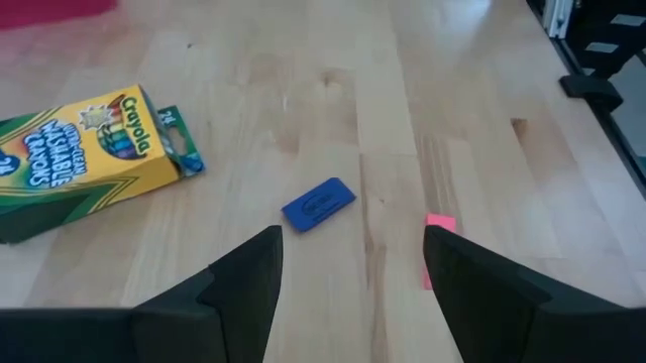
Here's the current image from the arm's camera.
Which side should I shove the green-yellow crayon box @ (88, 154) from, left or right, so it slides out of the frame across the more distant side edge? left
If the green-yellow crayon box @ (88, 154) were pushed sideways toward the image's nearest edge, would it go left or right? left
